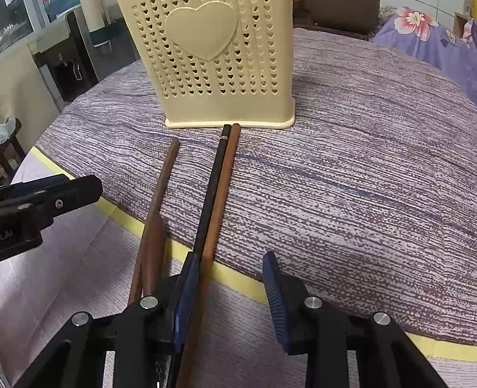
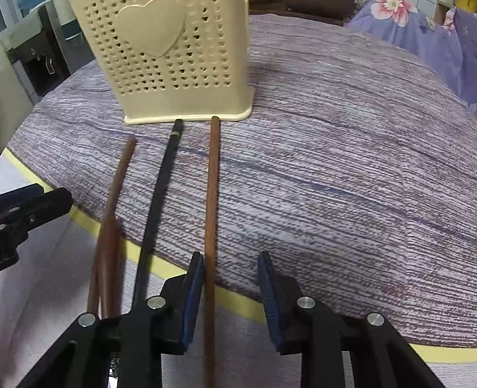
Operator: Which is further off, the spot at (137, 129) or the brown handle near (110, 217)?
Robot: the spot at (137, 129)
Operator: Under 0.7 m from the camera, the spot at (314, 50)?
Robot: yep
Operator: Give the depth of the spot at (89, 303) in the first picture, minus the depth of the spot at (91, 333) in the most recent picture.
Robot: 0.069 m
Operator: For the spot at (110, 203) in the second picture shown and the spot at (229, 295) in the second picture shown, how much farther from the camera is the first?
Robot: 0.039 m
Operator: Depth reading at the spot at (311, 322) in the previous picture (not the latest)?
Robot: 0.064 m
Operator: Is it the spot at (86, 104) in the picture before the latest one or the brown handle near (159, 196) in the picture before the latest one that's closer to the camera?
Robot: the brown handle near (159, 196) in the picture before the latest one
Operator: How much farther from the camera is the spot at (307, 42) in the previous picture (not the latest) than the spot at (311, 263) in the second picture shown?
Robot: 0.263 m
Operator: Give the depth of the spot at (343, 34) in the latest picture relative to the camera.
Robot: 0.359 m
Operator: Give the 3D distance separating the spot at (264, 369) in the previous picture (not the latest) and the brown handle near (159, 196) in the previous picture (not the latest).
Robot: 0.136 m
